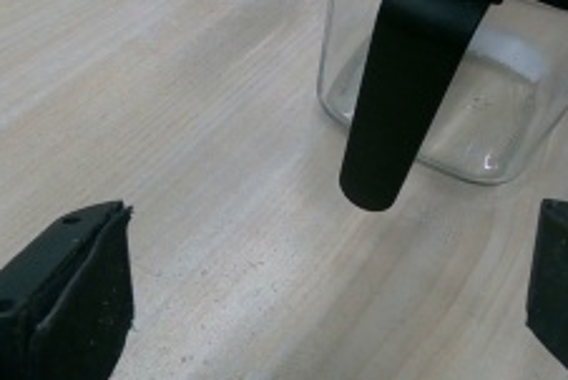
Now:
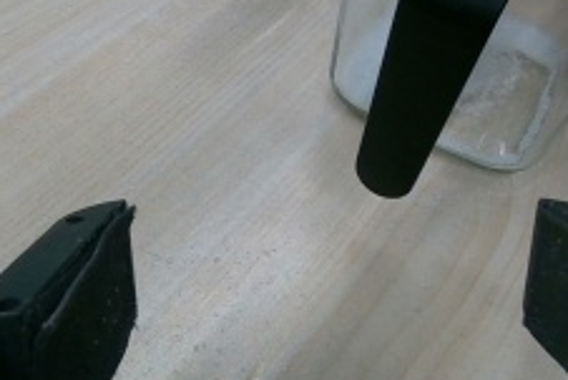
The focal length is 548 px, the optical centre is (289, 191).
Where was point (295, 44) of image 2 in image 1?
[283, 59]
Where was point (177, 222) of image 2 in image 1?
[166, 236]
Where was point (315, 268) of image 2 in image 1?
[301, 280]
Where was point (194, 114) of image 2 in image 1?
[184, 129]
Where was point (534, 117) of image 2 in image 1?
[514, 131]
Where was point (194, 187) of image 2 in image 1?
[183, 201]
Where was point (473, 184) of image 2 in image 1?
[457, 197]
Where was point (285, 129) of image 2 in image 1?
[273, 143]
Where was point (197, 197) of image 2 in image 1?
[186, 211]
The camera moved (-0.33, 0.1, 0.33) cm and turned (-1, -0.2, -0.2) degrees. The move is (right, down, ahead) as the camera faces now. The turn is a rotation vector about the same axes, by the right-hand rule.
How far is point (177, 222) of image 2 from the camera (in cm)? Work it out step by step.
Same point in image 1: (166, 236)
Lens distortion: small
With the camera's turn undone = (166, 236) rotated by (1, 0.2, 0.2) degrees = (168, 226)
Disparity in x = 168 − 177 = -9 px, too small to triangulate
Depth ≈ 15.0 cm
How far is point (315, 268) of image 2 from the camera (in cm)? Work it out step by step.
Same point in image 1: (301, 280)
Lens distortion: small
With the camera's turn undone = (301, 280) rotated by (1, 0.2, 0.2) degrees = (303, 270)
Disparity in x = 303 − 315 = -12 px
Pixels from centre = 303 − 289 = 14 px
Depth = (focal length × move right − pixels from centre × move ahead) / disparity = (548 × (-0.33) − 14 × 0.33) / (-12) = (-180.84 − 4.62) / (-12) = -185.46 / (-12) = 15.5 cm
